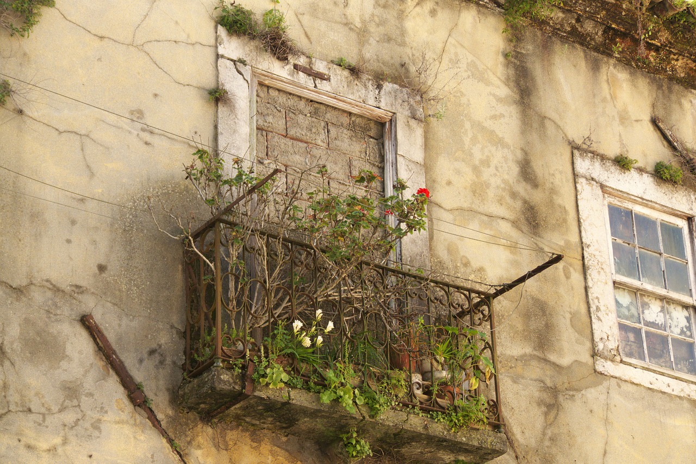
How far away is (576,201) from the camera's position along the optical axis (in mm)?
14300

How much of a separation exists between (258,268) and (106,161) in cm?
107

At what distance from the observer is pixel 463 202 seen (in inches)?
523

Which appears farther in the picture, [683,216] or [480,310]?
[683,216]

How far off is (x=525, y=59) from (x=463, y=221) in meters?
2.21

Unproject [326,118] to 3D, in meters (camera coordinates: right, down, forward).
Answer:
(-0.15, -0.77, 12.79)

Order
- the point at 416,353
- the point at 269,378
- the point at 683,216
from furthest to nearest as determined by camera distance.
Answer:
the point at 683,216 → the point at 416,353 → the point at 269,378

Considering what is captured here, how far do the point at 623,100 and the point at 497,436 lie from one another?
521 centimetres

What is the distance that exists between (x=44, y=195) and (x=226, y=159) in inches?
61.8

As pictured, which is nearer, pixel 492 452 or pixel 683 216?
pixel 492 452

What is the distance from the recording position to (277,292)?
1110cm

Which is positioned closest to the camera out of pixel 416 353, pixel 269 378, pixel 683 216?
pixel 269 378

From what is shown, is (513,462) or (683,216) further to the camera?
(683,216)

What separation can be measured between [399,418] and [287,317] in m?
0.84

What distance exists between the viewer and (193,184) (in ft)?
35.7

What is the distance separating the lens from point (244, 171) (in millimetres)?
11522

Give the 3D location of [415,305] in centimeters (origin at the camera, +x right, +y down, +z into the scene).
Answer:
(43, 47, 1195)

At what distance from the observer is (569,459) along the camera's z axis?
488 inches

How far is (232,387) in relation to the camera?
936cm

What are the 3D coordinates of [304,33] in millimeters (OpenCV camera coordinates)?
(-294, -1352, 12849)

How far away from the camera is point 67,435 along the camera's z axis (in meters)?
9.31

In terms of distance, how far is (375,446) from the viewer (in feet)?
35.7

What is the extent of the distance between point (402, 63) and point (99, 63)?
3.17 metres
